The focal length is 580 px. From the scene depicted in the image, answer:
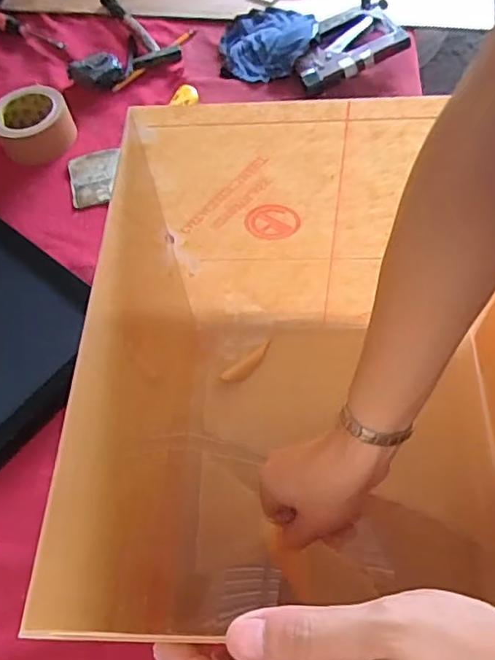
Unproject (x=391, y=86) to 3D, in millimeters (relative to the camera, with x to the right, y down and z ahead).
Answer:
(215, -362, 857)

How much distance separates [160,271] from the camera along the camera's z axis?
0.551 m

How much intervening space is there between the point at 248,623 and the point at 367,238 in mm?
347

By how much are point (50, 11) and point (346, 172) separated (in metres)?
0.835

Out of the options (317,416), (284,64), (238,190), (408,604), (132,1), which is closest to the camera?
(408,604)

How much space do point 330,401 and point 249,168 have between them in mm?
269

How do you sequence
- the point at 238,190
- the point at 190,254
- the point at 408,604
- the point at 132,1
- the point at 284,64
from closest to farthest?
1. the point at 408,604
2. the point at 238,190
3. the point at 190,254
4. the point at 284,64
5. the point at 132,1

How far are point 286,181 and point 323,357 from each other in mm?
232

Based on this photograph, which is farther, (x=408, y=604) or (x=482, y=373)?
(x=482, y=373)

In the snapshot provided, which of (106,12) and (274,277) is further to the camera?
(106,12)

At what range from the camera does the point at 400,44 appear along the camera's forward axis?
2.713ft

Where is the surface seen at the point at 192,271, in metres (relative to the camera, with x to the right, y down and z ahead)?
(-0.053, -0.055, 0.549)

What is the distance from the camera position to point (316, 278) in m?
0.551

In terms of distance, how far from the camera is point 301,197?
1.483 feet

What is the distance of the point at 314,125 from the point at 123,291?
26.2 centimetres

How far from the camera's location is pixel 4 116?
805mm

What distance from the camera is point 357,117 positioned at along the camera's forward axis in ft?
1.252

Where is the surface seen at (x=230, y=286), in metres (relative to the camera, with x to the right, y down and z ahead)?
(-0.017, -0.043, 0.568)

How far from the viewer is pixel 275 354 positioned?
0.614m

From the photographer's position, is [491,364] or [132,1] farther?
[132,1]

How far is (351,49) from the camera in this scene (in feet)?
2.731

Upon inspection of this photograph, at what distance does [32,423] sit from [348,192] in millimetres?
407

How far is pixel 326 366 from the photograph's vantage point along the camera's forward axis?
23.93 inches
